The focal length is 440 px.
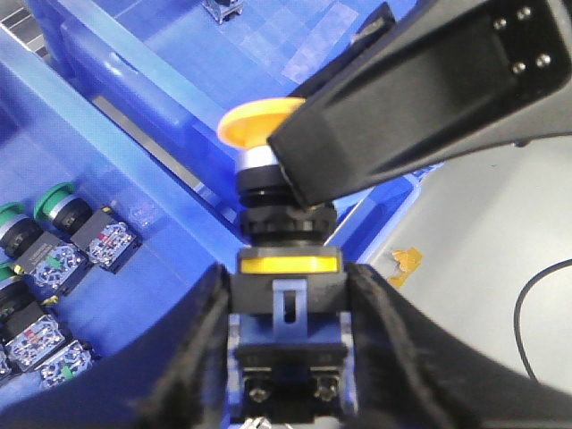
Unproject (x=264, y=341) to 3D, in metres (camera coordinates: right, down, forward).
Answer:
(-0.006, 0.039, 0.115)

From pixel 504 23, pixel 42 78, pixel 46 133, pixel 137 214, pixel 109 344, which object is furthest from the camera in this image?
pixel 109 344

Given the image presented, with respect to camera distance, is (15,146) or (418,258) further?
(418,258)

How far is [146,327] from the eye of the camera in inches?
13.76

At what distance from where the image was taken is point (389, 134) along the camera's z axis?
104 mm

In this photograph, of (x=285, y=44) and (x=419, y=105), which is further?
(x=285, y=44)

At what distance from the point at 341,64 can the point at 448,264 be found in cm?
125.5

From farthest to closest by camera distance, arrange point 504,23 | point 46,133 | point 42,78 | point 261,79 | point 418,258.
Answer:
point 418,258 > point 261,79 > point 46,133 > point 42,78 > point 504,23

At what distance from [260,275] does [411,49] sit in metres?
0.068

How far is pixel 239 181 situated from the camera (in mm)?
122

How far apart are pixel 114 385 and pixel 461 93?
94 mm

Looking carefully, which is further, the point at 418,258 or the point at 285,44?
the point at 418,258

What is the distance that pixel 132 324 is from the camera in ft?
1.143

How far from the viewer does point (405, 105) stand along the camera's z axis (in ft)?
0.338

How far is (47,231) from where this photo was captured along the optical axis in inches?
13.26

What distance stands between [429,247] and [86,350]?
114.0cm

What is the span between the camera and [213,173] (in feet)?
1.129

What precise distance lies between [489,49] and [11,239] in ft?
1.146

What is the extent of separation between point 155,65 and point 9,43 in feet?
0.261

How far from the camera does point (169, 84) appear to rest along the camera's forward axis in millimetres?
251

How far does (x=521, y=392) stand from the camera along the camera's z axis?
2.65 inches

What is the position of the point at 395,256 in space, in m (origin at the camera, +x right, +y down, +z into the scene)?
(0.314, 0.177, 1.269)

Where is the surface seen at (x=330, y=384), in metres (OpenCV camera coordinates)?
(0.011, 0.048, 0.112)
